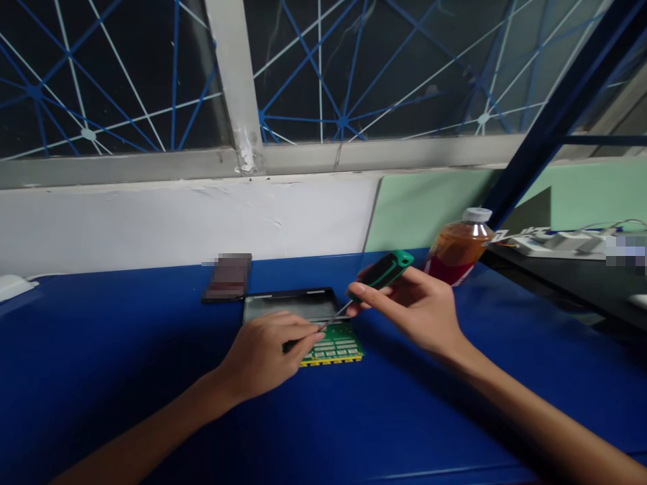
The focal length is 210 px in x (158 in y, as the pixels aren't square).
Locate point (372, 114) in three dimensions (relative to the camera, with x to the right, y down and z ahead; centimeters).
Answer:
(9.6, -34.2, 43.6)

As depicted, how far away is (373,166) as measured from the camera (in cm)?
49.5

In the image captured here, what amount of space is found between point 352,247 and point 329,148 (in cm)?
29.8

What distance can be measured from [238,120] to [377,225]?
0.381 meters

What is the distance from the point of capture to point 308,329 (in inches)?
9.59

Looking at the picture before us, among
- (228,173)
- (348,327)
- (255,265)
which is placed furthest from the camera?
(255,265)

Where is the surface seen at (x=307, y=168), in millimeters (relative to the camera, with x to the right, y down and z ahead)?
(-38, -220, 463)

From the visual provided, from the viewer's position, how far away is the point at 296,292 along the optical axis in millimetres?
360

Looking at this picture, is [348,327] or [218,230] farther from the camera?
[218,230]

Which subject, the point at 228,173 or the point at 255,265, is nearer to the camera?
the point at 228,173

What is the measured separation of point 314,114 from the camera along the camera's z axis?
405mm

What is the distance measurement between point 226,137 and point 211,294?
390mm

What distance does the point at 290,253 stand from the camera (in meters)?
0.493

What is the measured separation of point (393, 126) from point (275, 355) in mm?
566

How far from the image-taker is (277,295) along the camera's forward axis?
35.1 centimetres

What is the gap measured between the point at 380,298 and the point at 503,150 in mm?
621

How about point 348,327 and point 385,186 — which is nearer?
point 348,327

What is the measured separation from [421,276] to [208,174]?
42.9 cm

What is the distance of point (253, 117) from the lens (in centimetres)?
33.8

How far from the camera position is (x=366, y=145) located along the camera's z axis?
1.539ft

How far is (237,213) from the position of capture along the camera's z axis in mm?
384

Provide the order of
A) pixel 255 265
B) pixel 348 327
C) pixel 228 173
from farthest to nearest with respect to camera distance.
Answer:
pixel 255 265 → pixel 228 173 → pixel 348 327

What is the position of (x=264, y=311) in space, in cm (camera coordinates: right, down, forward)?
(-10.0, 15.2, 33.7)
